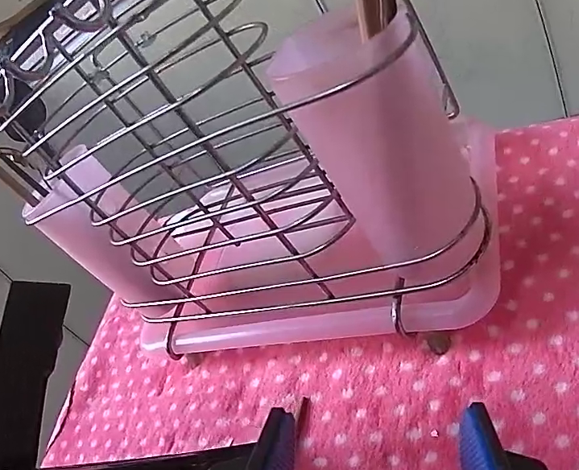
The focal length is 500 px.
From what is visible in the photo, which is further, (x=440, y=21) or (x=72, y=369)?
(x=72, y=369)

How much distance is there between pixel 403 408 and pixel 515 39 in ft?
2.865

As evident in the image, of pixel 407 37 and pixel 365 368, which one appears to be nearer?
pixel 407 37

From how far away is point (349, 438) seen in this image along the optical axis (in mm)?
246

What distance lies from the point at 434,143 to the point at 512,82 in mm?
884

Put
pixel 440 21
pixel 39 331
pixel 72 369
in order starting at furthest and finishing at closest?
pixel 72 369 → pixel 440 21 → pixel 39 331

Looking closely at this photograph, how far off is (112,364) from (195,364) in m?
0.109

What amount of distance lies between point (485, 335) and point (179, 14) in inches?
36.13

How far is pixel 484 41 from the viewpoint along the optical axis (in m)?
0.878

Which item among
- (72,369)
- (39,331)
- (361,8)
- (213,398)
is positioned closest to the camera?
(361,8)

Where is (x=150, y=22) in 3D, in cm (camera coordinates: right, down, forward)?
(-30.4, -44.4, 94.7)

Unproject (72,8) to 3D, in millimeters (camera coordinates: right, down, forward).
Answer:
(-89, -91, 170)

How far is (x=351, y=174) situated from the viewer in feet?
0.658

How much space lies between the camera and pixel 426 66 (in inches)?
6.98

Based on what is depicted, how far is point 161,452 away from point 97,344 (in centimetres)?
16.6

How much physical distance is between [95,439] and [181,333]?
0.432ft

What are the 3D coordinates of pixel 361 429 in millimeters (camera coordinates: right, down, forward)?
(36, 102, 246)

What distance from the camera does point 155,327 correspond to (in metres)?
0.357

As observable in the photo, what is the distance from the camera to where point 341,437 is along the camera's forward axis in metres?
0.250

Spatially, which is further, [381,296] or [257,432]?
[257,432]

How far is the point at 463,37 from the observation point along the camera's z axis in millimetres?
884

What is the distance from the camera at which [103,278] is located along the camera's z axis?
1.085ft

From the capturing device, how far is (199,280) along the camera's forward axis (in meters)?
0.357
